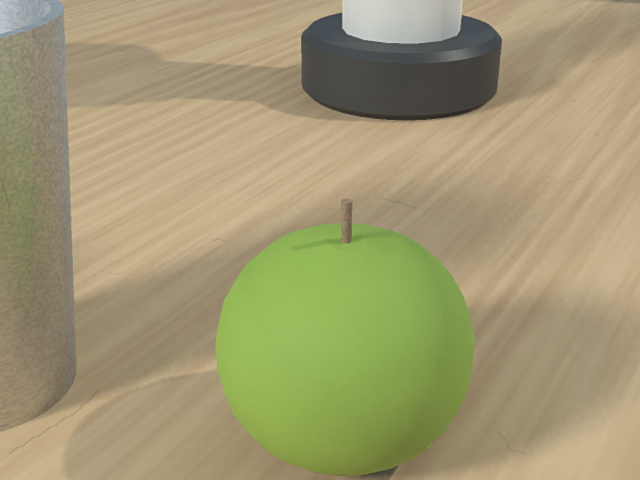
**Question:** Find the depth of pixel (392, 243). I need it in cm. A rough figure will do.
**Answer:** 20

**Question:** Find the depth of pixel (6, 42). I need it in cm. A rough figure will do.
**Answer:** 18

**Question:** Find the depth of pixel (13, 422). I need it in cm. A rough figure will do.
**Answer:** 22

